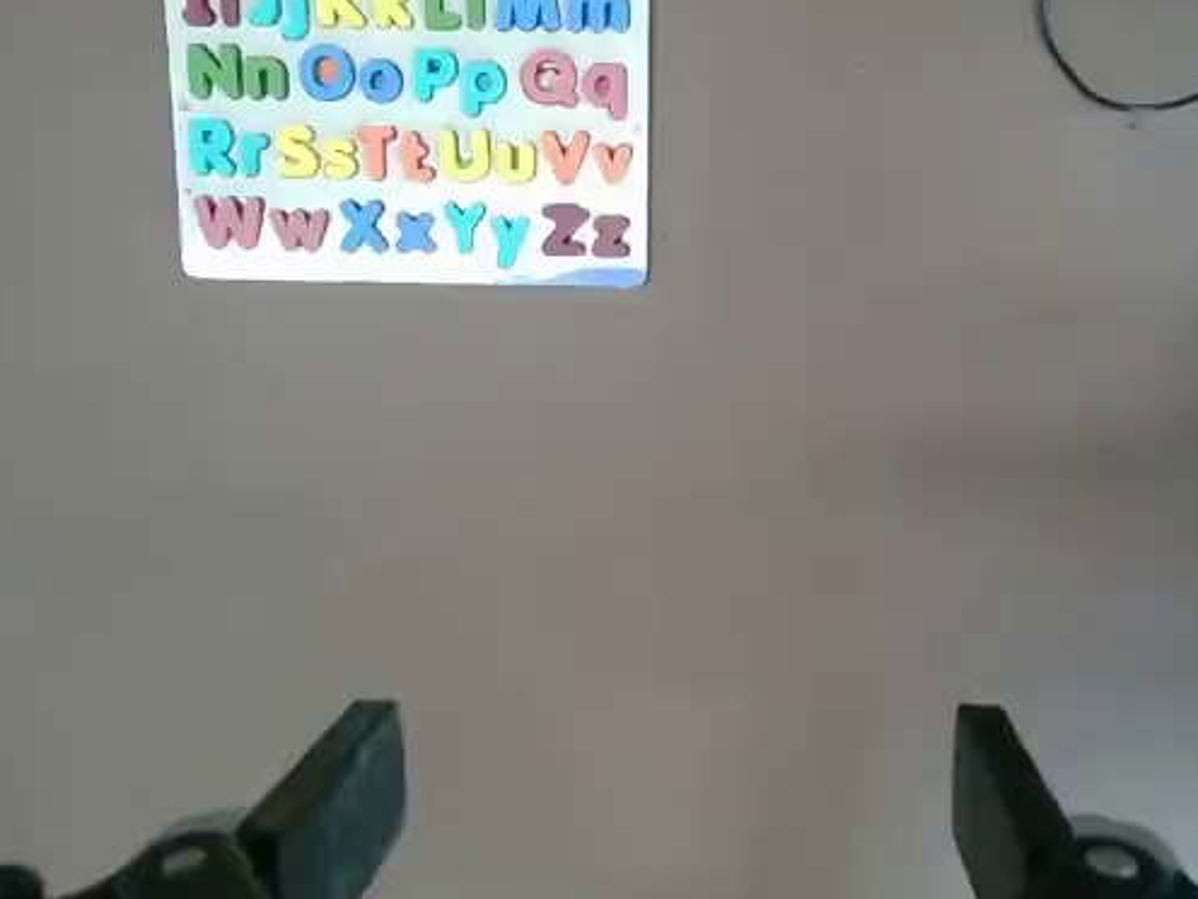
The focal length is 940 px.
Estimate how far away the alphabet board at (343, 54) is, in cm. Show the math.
Physical size ~ 30.1 cm
Opposite edges: (167, 54), (648, 54)
Size in the image = 648 - 167 = 481 px
Distance = focal length * physical size / size in the image = 940 * 30.1 / 481 = 58.8 cm
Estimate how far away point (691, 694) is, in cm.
65.4
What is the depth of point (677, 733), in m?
0.660
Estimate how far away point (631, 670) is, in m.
0.651
